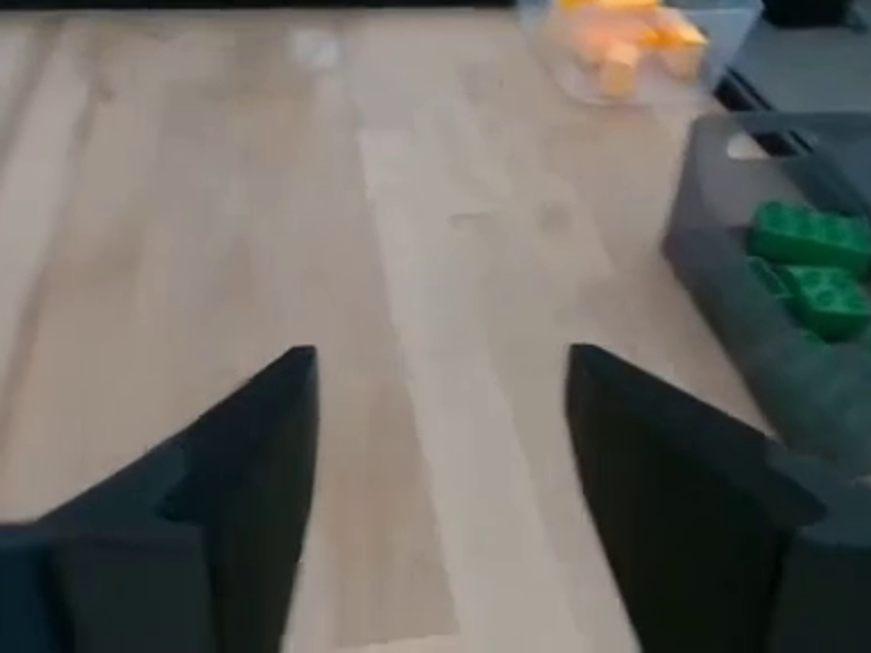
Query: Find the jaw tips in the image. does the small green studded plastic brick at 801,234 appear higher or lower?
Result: higher
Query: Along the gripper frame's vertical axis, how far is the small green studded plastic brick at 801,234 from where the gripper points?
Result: down 0.083m
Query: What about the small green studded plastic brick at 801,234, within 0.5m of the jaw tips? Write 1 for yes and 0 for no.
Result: 1
